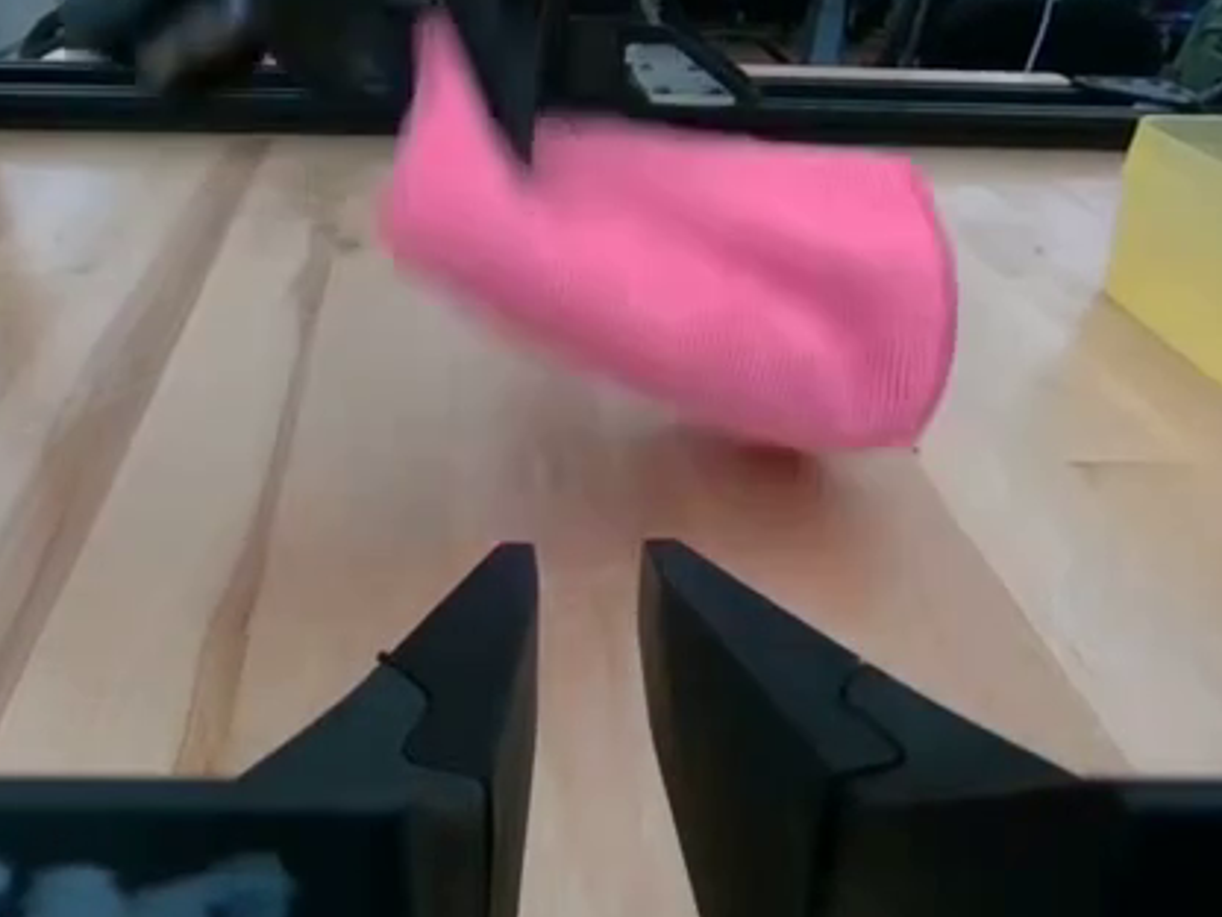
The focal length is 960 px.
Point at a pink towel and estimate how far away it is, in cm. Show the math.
Position in the image: (718, 265)
Endpoints: (396, 166), (952, 339)
Size in the image = sqrt((952 - 396)^2 + (339 - 166)^2) = 582 px
Real size: about 14.3 cm
Distance from the camera = focal length * real size / size in the image = 960 * 14.3 / 582 = 23.6 cm
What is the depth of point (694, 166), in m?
0.244
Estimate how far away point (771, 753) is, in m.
0.067
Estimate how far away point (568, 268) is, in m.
0.218
